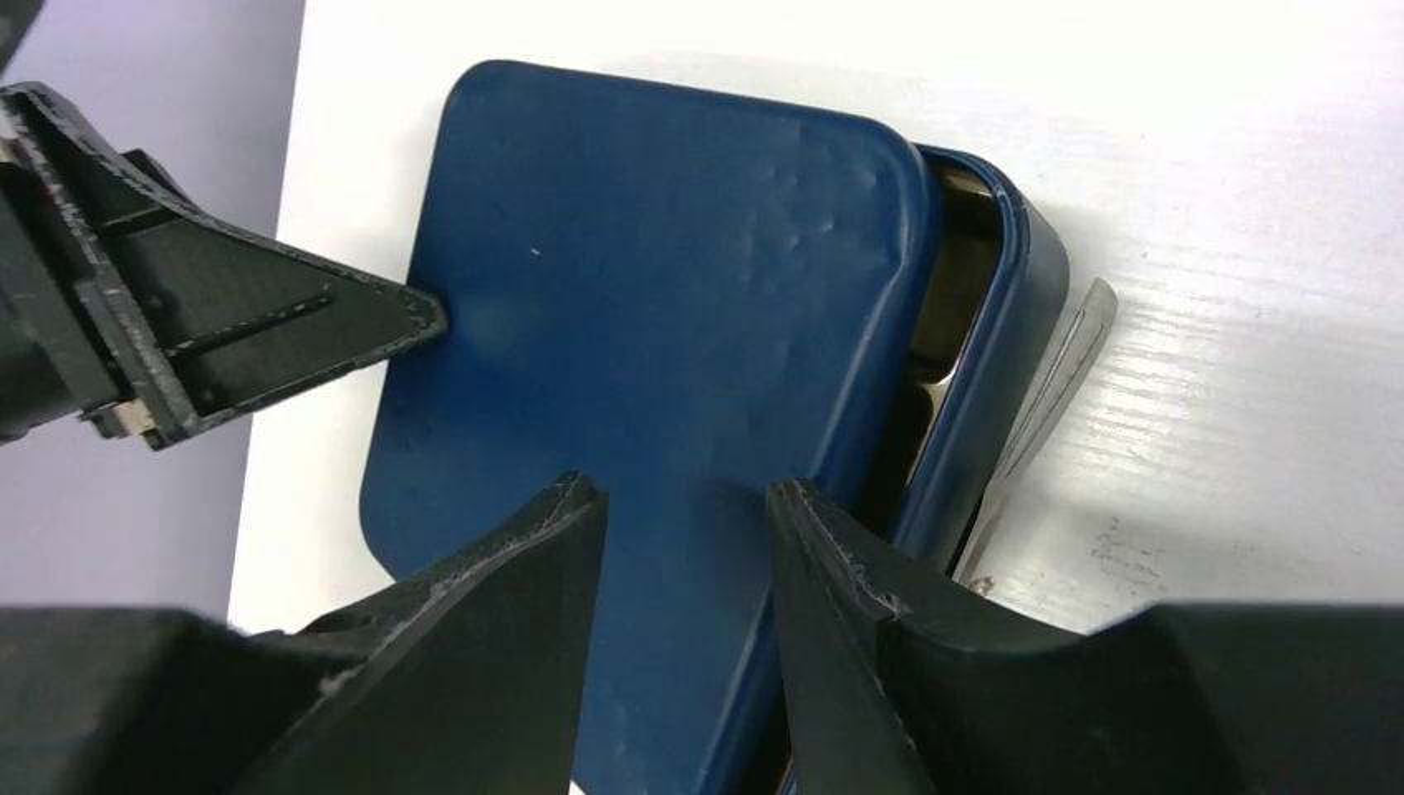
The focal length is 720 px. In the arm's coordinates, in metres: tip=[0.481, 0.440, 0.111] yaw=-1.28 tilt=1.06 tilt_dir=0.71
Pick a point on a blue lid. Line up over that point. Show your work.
Blue lid: at (679, 236)
Spot straight below the gripper: (734, 479)
Error right in the picture: about -0.017 m
Error up in the picture: about 0.059 m
Picture right, in the arm's axes = (cos(yaw), sin(yaw)) = (cos(-1.28), sin(-1.28)) = (0.287, -0.958)
Picture up, in the arm's axes = (-sin(yaw), cos(yaw)) = (0.958, 0.287)
Move = error right * picture right + error up * picture up = -0.017 * (0.287, -0.958) + 0.059 * (0.958, 0.287) = (0.052, 0.033) m
Target = tip + move = (0.481, 0.440) + (0.052, 0.033) = (0.533, 0.473) m
Length of the move = sqrt(0.052^2 + 0.033^2) = 0.062 m
Lined up before the move (within 0.02 m)? 0.062 >= 0.02, so no
